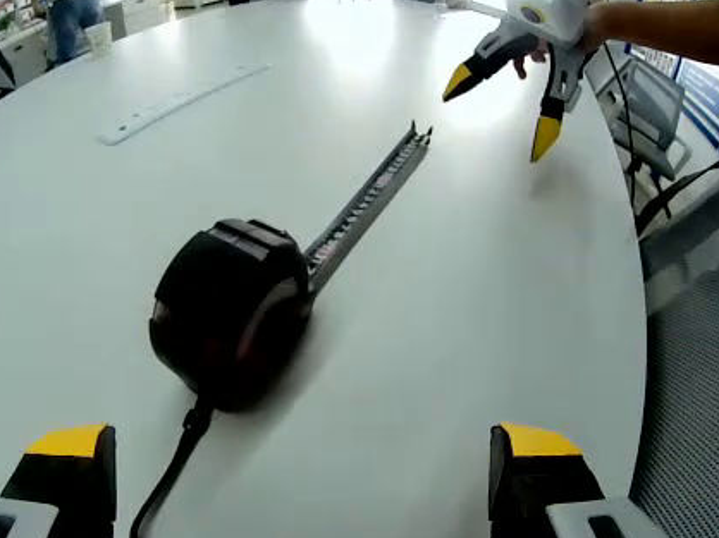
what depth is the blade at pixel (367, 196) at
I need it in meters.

Estimated at 0.301 m.

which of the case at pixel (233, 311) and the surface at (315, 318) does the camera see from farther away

Probably the surface at (315, 318).

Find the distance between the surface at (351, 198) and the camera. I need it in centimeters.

Around 30.9 cm.

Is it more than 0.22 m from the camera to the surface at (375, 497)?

no

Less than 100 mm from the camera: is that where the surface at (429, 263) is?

no

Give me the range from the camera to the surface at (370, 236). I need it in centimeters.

Roughly 28.2 cm from the viewpoint.

